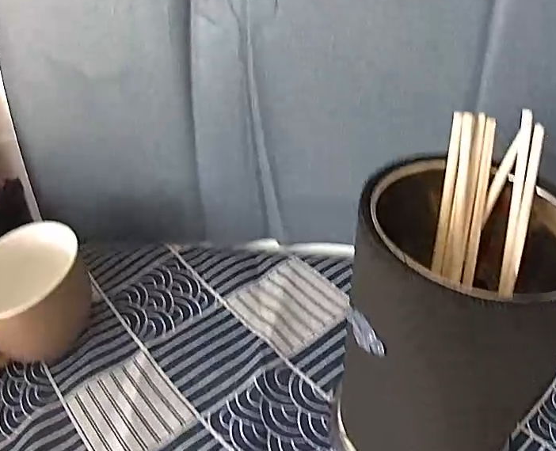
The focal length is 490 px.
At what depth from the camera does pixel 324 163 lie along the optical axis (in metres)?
0.37

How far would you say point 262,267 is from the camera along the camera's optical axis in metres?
0.41

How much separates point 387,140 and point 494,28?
111mm

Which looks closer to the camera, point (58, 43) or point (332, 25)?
point (332, 25)

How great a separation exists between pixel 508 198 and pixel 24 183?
0.41 meters

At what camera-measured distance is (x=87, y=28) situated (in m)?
0.33

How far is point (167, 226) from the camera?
0.43m

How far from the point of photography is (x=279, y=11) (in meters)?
0.30

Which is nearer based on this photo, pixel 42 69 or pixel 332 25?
pixel 332 25

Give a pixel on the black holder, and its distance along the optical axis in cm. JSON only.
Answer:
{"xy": [464, 366], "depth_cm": 17.0}

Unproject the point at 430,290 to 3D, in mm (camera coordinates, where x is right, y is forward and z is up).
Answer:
(52, 160, -22)

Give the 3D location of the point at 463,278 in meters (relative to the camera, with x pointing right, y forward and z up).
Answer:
(0.090, 0.224, -0.024)

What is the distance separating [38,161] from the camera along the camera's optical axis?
0.41 meters

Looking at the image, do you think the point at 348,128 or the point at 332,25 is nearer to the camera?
the point at 332,25

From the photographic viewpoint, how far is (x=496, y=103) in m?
0.31

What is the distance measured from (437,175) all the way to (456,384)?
0.10 meters

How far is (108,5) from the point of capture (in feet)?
1.04
